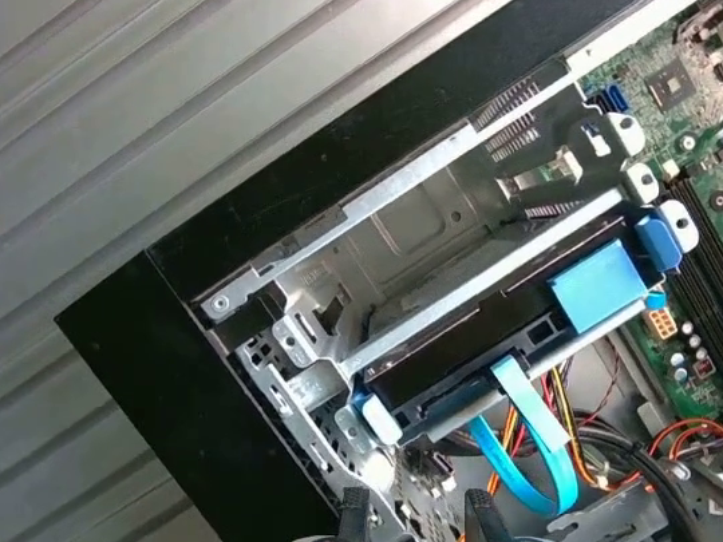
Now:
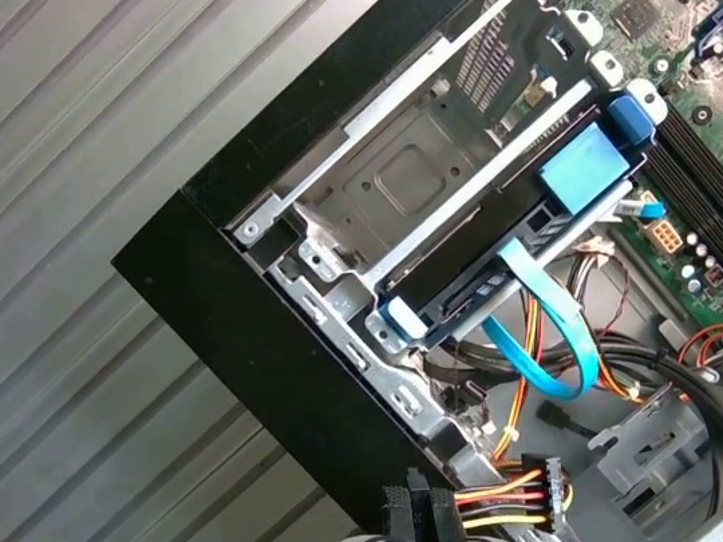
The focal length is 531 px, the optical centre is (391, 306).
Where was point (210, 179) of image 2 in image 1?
[181, 246]
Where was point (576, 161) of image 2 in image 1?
[592, 278]
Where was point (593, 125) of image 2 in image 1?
[617, 242]
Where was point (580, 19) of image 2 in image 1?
[623, 124]
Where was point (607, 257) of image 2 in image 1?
hidden
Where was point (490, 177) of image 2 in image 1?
[496, 277]
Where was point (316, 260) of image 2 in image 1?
[290, 341]
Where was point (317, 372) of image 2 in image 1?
[274, 473]
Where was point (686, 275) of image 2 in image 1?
[674, 362]
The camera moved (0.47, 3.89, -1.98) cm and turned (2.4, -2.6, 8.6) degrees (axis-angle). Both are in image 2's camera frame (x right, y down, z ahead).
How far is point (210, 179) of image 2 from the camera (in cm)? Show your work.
Same point in image 1: (181, 246)
Lens distortion: small
Without the rotation = (181, 246) rotated by (-2.4, 2.6, -8.6) degrees = (204, 299)
Disparity in y = 299 - 179 = 120 px
Pixels from centre = 299 - 306 = -7 px
Depth = (focal length * move down - pixels from centre * move ahead) / disparity = (531 * 3.89 - (-7) * (-1.98)) / 120 = (2065.59 - 13.86) / 120 = 2051.73 / 120 = 17.1 cm
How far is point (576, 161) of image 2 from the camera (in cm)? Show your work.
Same point in image 1: (592, 278)
Lens distortion: small
Without the rotation = (592, 278) rotated by (-2.4, 2.6, -8.6) degrees = (614, 268)
Disparity in y = 268 - 161 = 107 px
Pixels from centre = 268 - 306 = -38 px
Depth = (focal length * move down - pixels from centre * move ahead) / disparity = (531 * 3.89 - (-38) * (-1.98)) / 107 = (2065.59 - 75.24) / 107 = 1990.35 / 107 = 18.6 cm
